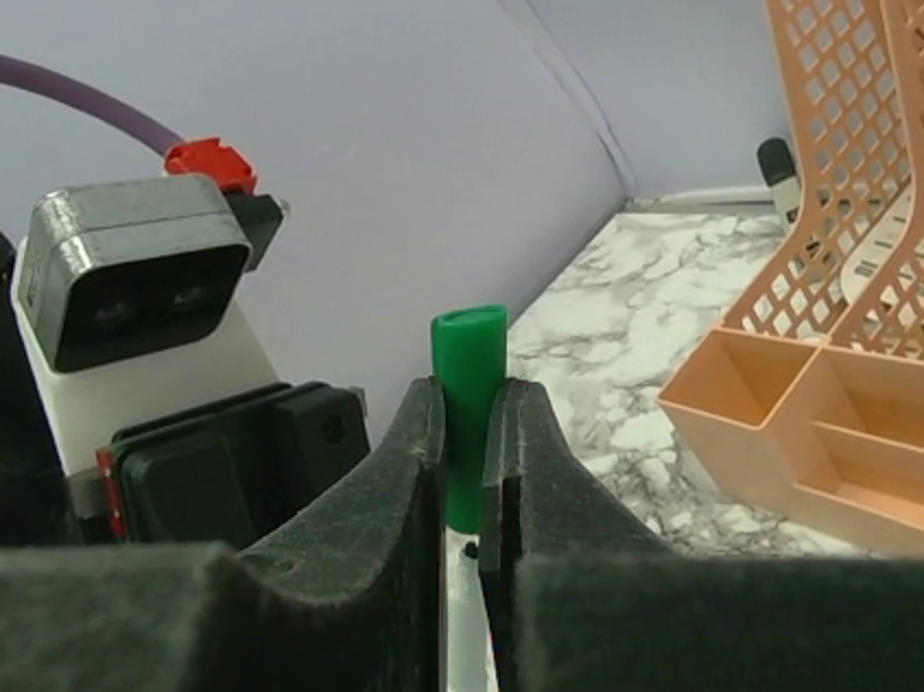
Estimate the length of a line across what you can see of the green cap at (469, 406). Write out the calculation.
Real span ≈ 3.6 cm
Opposite edges: (469, 308), (469, 533)
Apparent span = 533 - 308 = 225 px
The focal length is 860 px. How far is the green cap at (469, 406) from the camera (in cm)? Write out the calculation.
Depth = focal length × real span / apparent span = 860 × 3.6 / 225 = 13.8 cm
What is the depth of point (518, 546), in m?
0.078
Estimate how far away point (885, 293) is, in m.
0.510
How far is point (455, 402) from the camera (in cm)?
13.2
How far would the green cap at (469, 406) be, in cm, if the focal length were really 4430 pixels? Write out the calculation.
Depth = focal length × real span / apparent span = 4430 × 3.6 / 225 = 70.9 cm
